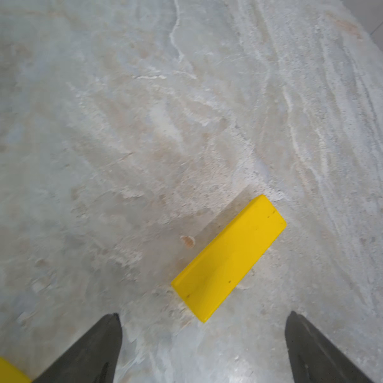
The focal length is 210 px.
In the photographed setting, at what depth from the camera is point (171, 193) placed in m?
0.156

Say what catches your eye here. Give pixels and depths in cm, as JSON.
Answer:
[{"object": "loose yellow block", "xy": [228, 258], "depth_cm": 14.5}]

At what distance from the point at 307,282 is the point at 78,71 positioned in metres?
0.229

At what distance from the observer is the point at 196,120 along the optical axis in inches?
6.90

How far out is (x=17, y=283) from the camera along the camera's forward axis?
4.95 inches

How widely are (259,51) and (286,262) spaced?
0.612 ft

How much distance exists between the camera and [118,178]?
0.497 feet

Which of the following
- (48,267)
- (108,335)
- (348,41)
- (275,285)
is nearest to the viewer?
(108,335)

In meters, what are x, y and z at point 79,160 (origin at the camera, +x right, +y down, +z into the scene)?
(-0.074, -0.019, 0.149)

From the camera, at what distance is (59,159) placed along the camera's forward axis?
0.483 ft

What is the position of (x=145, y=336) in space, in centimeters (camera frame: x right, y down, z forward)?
(-2.8, 8.4, 13.0)

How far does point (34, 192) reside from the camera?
139 millimetres

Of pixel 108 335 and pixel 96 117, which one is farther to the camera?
pixel 96 117

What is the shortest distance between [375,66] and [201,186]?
0.881 feet

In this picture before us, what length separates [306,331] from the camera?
0.238 feet

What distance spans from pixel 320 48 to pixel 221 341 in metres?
0.287

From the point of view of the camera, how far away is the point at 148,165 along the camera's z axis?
158 mm

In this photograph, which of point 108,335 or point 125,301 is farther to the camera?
point 125,301
